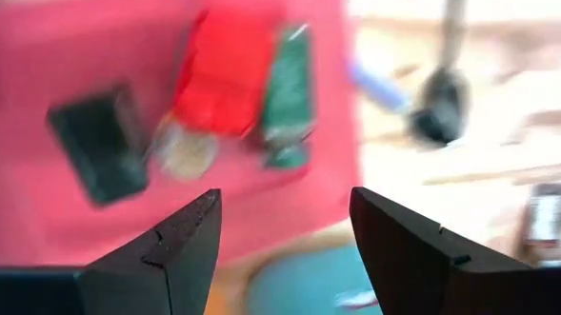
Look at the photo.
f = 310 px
- If the gripper wants to steer clear of the pink bin @ (43, 51), which way should it move laterally?
- right
- Which side of the image would the pink bin @ (43, 51) move toward on its way to the green packet, the left or the right?
- right
- In image coordinates, must the pink bin @ (43, 51) move up or down to reach the green packet?
- down
